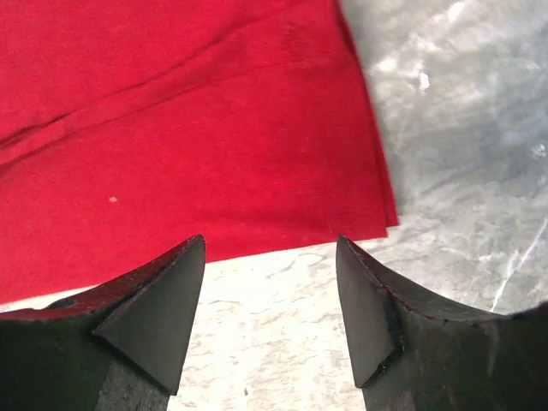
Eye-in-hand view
Input: Sideways adjustment for the red cloth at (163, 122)?
1) right: 6.6 cm
2) left: 6.6 cm
Output: 2)
Input: From the fingertips, how far forward (along the gripper axis) is the red cloth?
1) 8.4 cm
2) 12.6 cm
Output: 1)
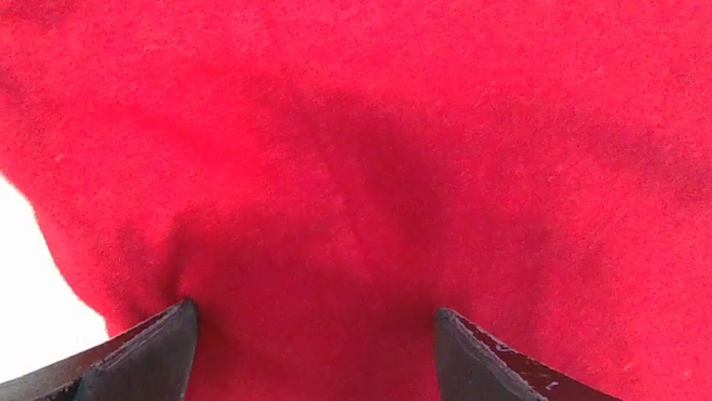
Input: Sideways adjustment for the red cloth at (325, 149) in centimetres?
Output: right: 0.4 cm
Input: From the fingertips, how far forward (along the gripper axis) is the red cloth?
1) 0.3 cm
2) 1.2 cm
3) 2.6 cm
4) 0.6 cm
Output: 3)
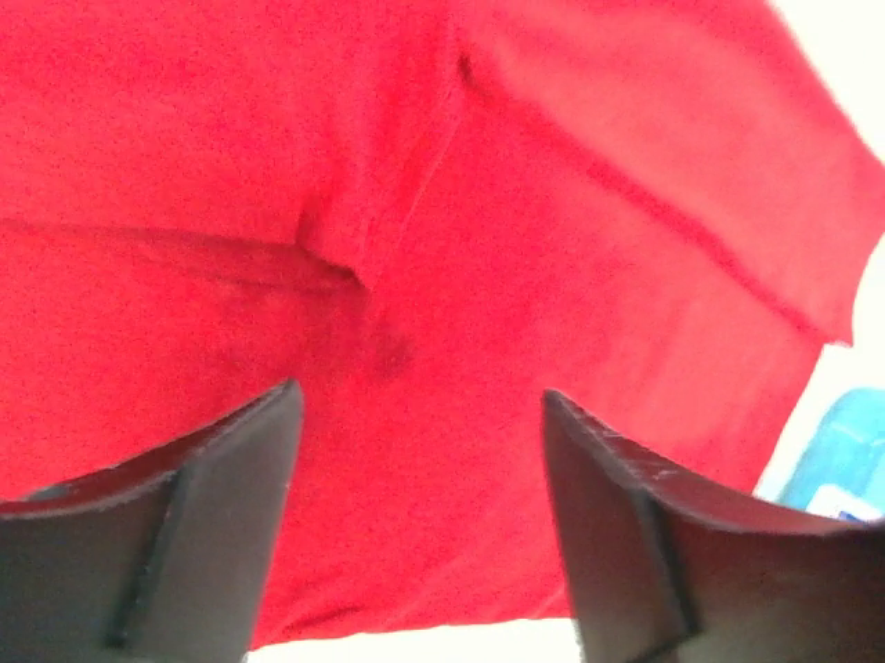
Input: Sideways adjustment for the sleeve at (696, 97)?
1) right: 13.2 cm
2) left: 13.2 cm
Output: 1)
Input: From the fingertips, how far forward (along the gripper axis) is the sleeve at (696, 97)?
1) 38.2 cm
2) 79.5 cm
3) 18.4 cm
4) 165.4 cm
Output: 3)
